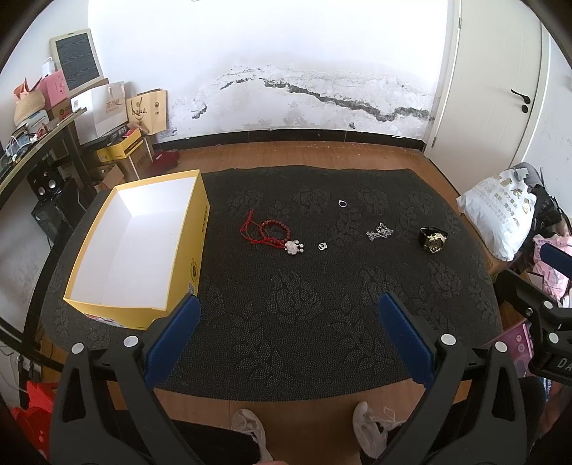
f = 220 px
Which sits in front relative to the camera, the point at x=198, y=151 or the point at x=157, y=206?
point at x=157, y=206
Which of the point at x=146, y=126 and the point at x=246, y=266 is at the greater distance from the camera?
point at x=146, y=126
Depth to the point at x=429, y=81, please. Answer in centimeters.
121
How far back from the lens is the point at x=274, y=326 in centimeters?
32
